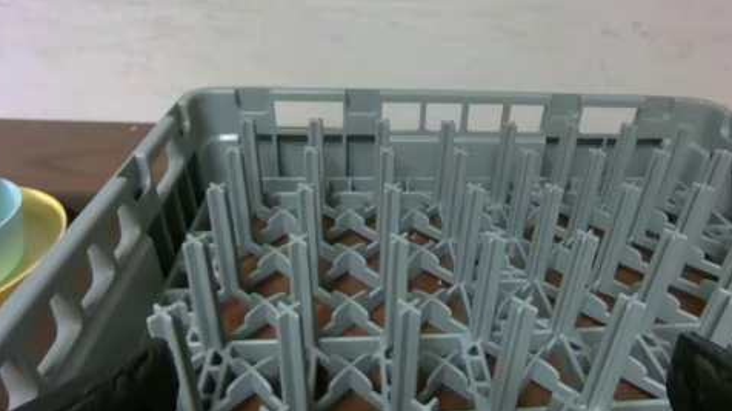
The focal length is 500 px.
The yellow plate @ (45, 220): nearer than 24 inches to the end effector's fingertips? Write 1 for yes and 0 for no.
1

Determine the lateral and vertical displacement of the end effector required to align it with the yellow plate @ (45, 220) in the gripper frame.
11.4 inches left; 4.1 inches down

